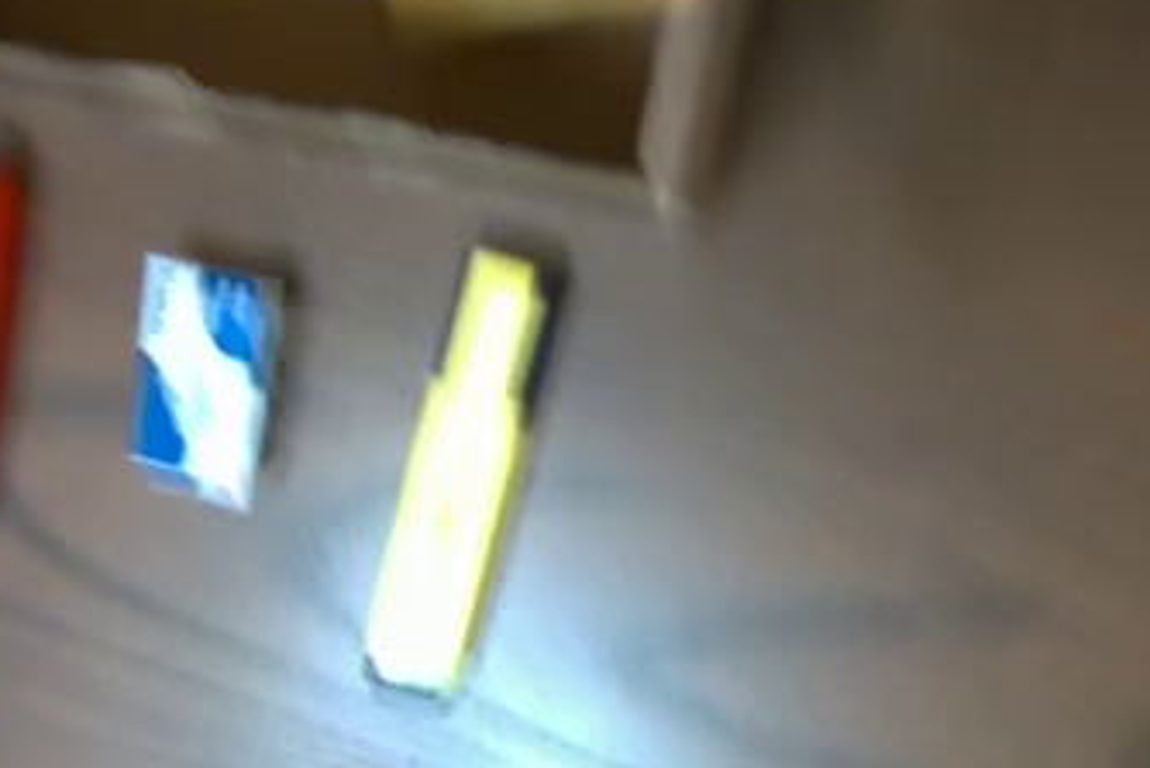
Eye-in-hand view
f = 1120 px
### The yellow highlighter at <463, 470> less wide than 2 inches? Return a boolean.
True

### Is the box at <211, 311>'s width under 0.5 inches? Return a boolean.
False

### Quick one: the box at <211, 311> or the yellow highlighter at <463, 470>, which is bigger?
yellow highlighter

